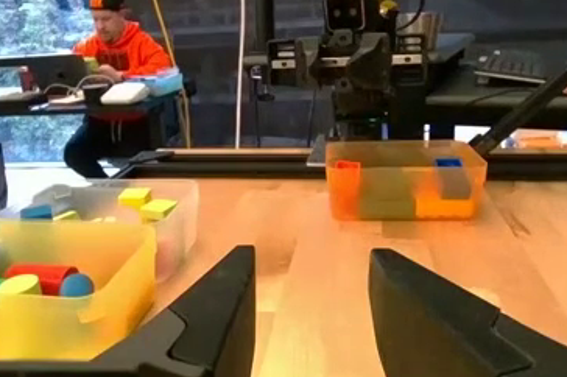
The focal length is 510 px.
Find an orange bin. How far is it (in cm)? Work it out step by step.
Pixel: (394, 179)
Opposite edges: (327, 179), (485, 179)
Apparent size = 485 - 327 = 158 px
True size ≈ 17.9 cm
Depth = focal length * true size / apparent size = 510 * 17.9 / 158 = 57.8 cm
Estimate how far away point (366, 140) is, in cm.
72.6
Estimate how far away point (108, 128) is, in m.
2.821
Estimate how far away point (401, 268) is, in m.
0.093
